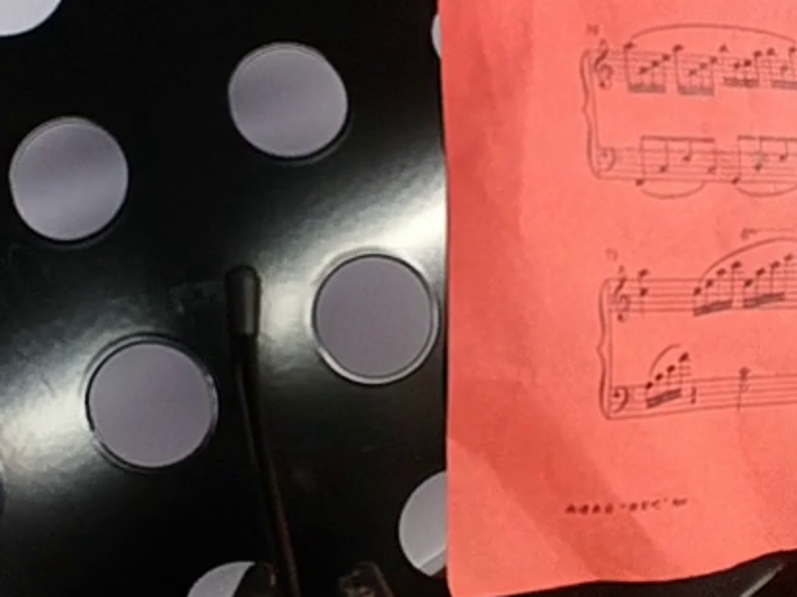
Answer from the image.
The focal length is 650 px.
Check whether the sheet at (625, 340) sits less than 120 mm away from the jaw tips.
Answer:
yes
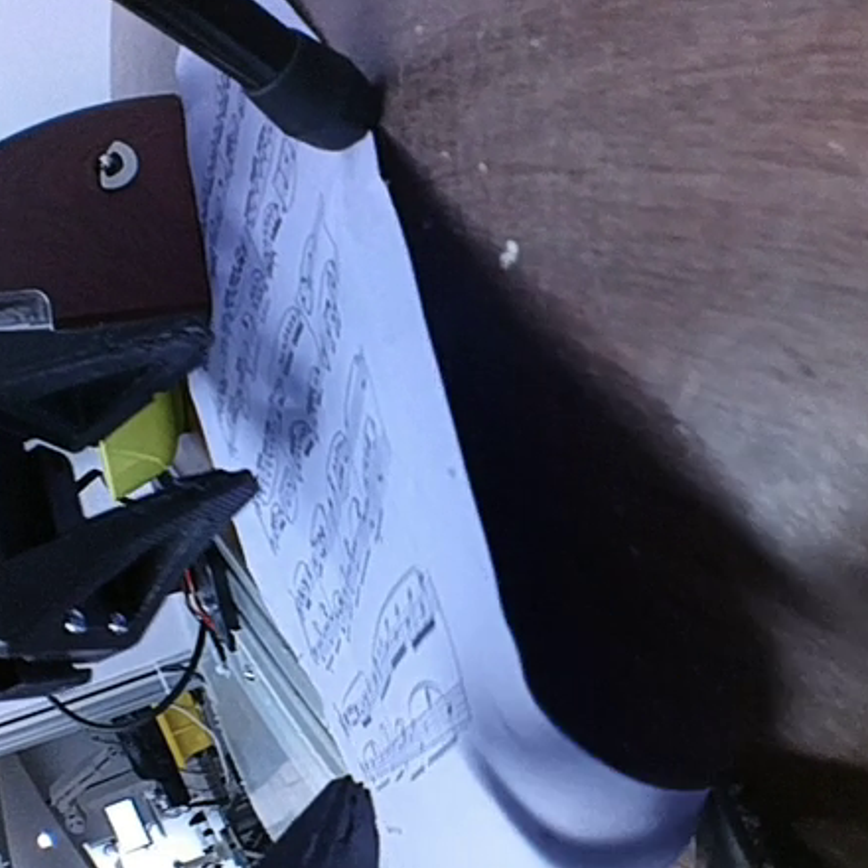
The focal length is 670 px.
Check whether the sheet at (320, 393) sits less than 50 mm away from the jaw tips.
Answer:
no
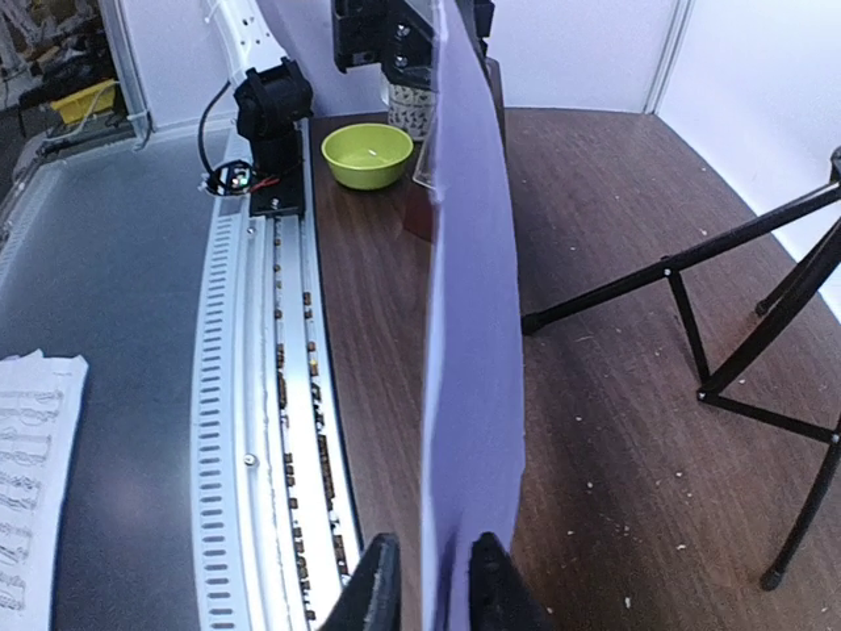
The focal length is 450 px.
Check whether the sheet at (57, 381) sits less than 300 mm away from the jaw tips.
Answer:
no
